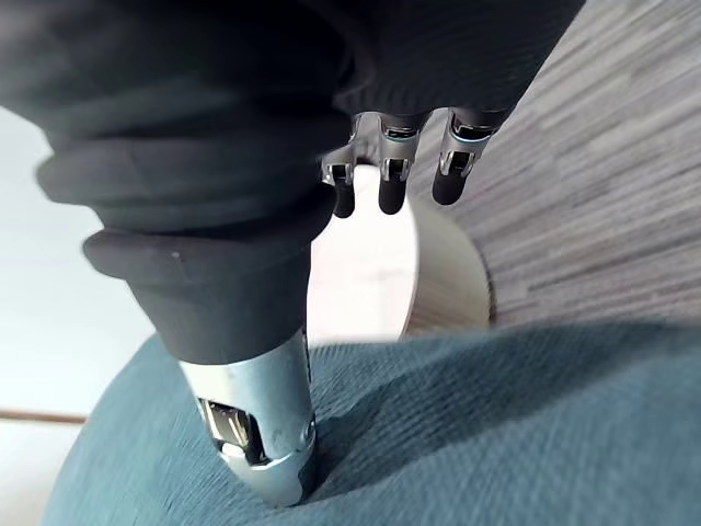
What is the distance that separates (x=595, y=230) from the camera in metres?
0.573

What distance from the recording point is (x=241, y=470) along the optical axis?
0.245 ft

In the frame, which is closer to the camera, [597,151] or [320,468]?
[320,468]

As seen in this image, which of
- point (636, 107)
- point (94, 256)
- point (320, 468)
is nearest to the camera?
point (94, 256)

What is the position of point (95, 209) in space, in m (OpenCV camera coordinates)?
(-0.040, -0.011, 0.054)

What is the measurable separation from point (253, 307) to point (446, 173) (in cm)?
14.2

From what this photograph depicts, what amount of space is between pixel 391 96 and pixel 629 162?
70.8cm

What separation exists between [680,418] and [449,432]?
4.7cm

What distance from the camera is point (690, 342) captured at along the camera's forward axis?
7.9 centimetres

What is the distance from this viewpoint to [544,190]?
0.667m

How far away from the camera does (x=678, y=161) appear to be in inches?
20.29

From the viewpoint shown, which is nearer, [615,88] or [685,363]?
[685,363]

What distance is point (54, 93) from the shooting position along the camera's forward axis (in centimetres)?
4.1

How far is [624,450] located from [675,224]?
2.054 feet

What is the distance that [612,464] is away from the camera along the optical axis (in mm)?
67

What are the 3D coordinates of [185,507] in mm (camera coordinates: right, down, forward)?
(-49, 73, 105)

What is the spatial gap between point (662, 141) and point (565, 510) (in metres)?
0.733

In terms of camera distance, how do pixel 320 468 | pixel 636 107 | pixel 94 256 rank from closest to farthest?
pixel 94 256
pixel 320 468
pixel 636 107

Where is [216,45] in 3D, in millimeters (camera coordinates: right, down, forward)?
(-16, -29, 41)

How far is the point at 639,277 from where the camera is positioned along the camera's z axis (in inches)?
19.75

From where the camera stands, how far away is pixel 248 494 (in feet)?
0.317

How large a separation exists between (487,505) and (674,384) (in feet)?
0.163

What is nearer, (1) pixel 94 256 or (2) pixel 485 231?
(1) pixel 94 256
